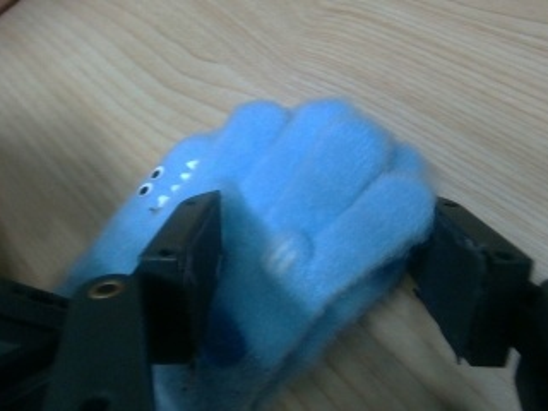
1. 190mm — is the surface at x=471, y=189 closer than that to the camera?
Yep.
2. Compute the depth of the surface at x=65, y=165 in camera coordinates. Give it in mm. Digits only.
153
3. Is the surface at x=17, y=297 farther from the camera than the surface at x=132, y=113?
Nope.
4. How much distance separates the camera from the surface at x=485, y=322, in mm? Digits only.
68
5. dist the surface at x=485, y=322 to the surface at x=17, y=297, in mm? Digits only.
91
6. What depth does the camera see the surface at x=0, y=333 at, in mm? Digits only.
69
